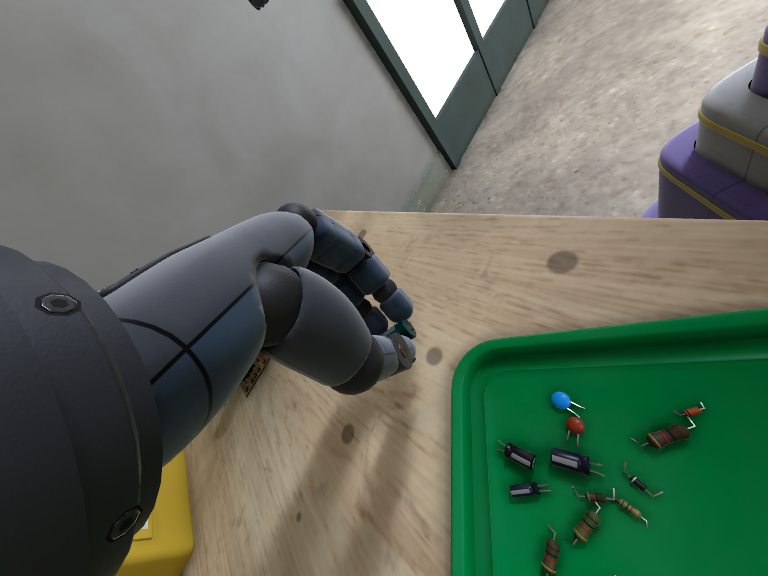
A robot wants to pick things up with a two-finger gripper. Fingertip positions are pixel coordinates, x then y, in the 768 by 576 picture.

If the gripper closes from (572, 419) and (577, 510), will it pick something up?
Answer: Yes

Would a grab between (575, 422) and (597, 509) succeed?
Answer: Yes

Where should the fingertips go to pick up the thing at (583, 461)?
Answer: [[570, 420], [581, 508]]

